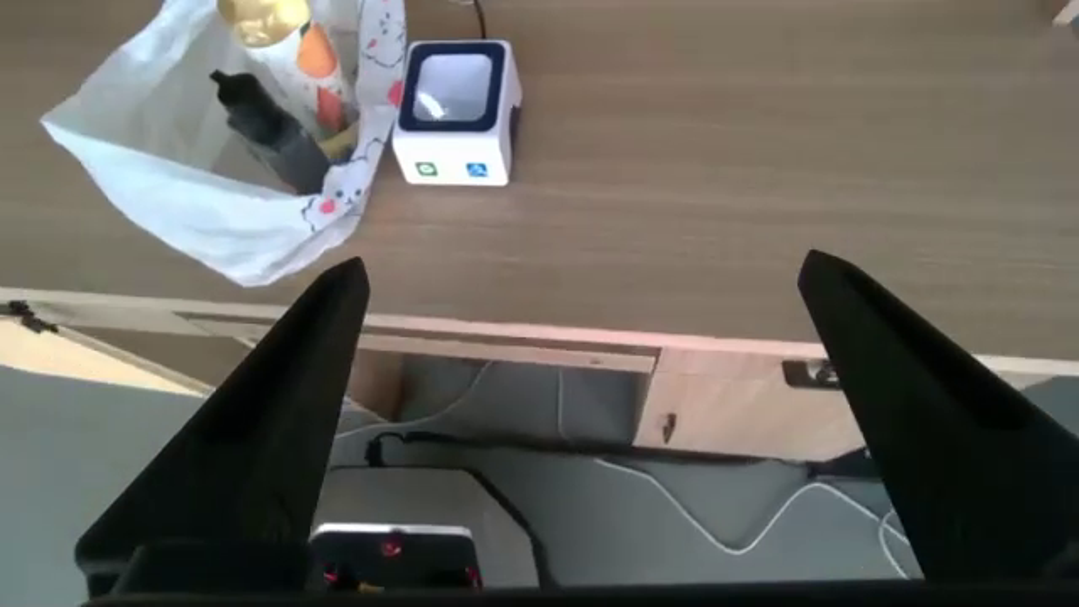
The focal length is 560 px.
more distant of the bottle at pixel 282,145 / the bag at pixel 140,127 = bag
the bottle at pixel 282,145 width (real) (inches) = 1.5
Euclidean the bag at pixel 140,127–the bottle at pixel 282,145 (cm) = 17.7
